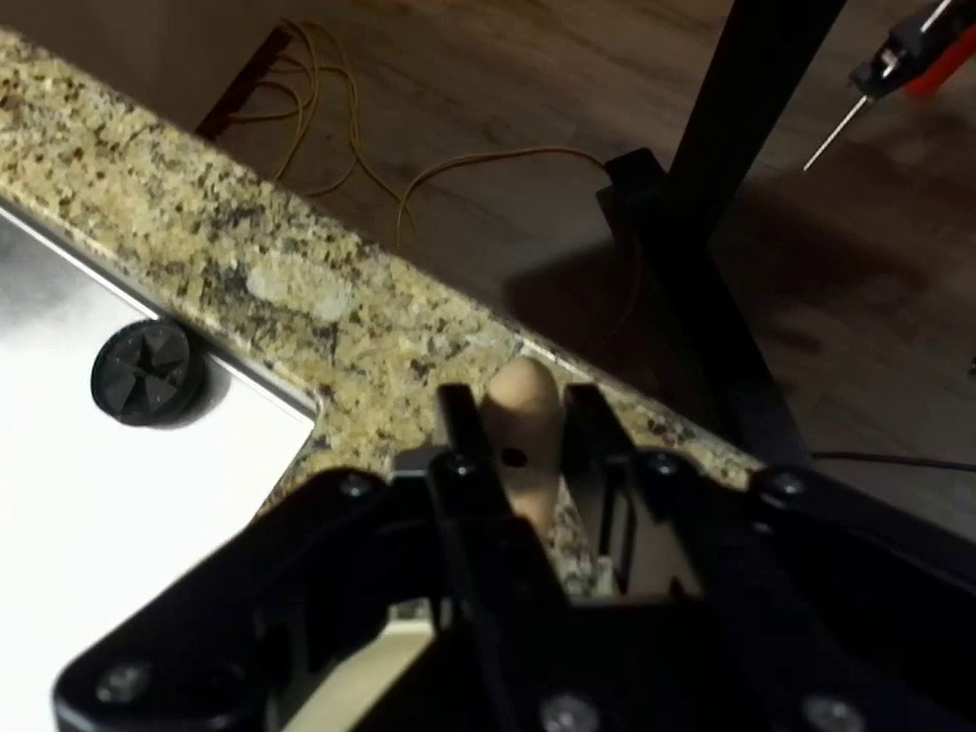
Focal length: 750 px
To move the black stopper farther from the frame's centre, would a right or left pan of the camera help?
Answer:
Right
Which half of the photo would a careless crop have to discard to lose the part of the steel sink at (71, 488), right or left?
Answer:
Left
